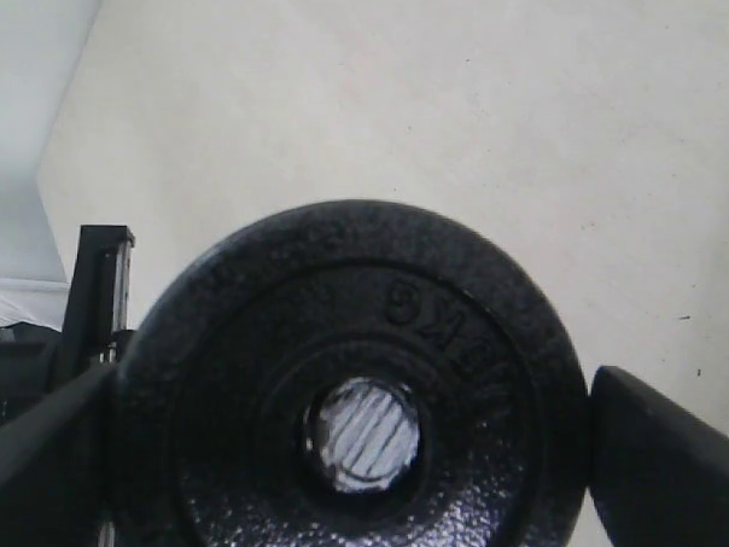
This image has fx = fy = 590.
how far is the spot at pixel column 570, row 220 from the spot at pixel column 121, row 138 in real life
Roughly 502mm in a straight line.
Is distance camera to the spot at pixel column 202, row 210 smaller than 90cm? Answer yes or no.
Yes.
